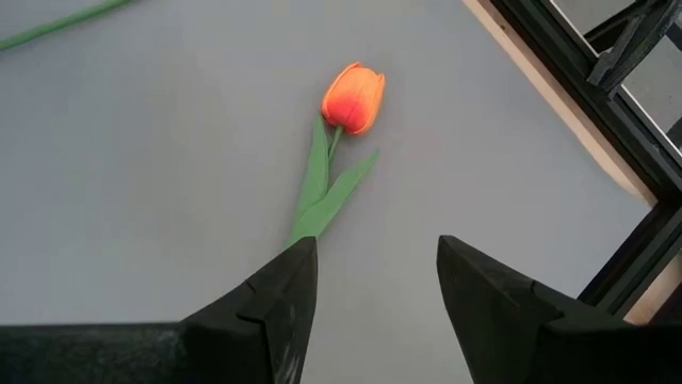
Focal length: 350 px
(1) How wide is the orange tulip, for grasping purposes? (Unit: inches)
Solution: 1.3
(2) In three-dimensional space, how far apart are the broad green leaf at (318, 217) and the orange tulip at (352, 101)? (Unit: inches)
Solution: 2.9
